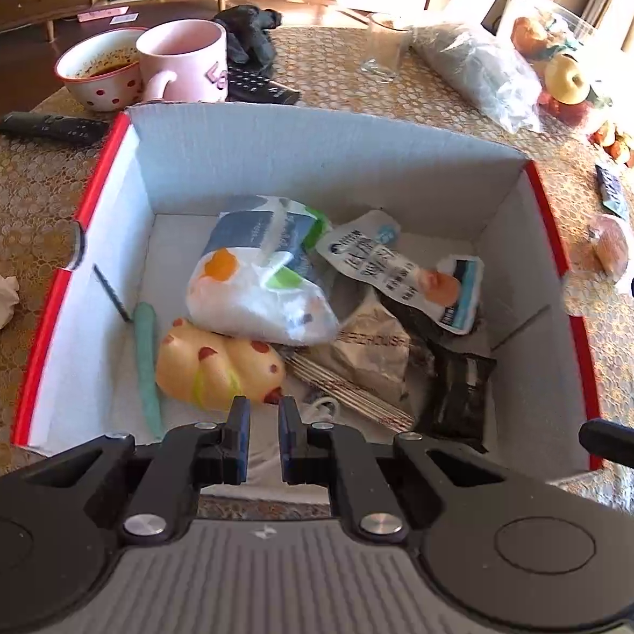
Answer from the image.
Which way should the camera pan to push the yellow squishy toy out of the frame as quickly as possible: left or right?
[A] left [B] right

B

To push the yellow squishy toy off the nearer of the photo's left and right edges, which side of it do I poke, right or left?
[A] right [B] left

A

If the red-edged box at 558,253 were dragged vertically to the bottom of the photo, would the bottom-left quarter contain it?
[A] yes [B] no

B

